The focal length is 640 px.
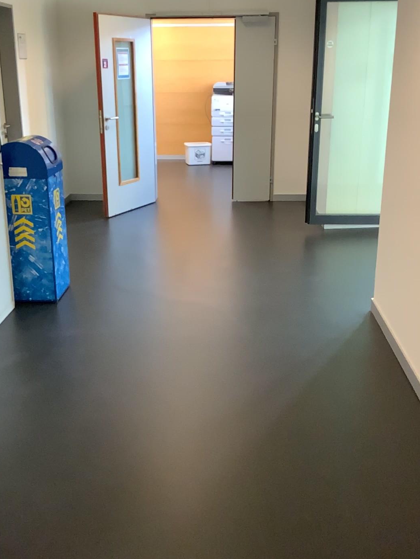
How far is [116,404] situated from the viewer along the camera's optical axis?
304cm

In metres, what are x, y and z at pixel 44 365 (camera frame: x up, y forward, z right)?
(-0.46, 3.44, -0.89)

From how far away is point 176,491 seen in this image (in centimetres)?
244

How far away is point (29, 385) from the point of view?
10.5 ft

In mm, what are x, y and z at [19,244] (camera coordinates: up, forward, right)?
(229, 4144, -1239)

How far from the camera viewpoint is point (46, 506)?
7.74 feet

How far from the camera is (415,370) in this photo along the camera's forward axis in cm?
307

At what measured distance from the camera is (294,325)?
3921mm

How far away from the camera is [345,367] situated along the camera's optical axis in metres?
3.39

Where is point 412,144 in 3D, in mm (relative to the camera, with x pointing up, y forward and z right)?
(672, 3189, 1007)

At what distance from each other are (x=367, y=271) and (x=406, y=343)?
1701mm

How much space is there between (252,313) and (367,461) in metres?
1.61

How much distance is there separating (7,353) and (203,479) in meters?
1.58

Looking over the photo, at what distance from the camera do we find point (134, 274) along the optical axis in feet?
16.0

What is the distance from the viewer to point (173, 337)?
376 cm

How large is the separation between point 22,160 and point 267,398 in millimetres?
2175
